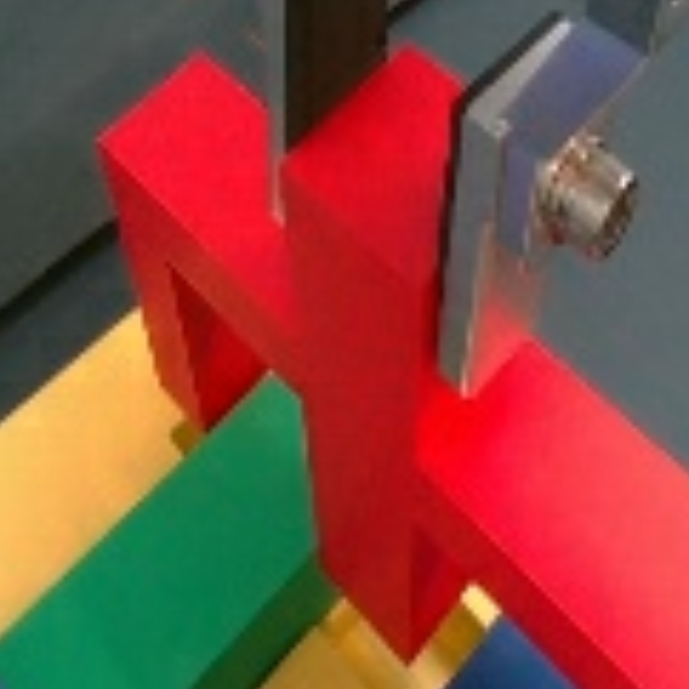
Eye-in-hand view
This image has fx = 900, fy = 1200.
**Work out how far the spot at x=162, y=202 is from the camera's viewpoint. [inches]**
roughly 7.4in

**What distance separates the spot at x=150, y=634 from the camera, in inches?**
roughly 8.0in

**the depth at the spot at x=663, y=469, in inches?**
roughly 6.0in

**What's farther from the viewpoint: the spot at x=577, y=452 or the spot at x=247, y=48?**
the spot at x=247, y=48

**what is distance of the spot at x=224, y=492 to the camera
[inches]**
roughly 8.7in

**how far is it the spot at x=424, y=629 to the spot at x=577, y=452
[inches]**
roughly 2.5in

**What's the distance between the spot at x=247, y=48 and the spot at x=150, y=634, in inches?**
roughly 9.7in

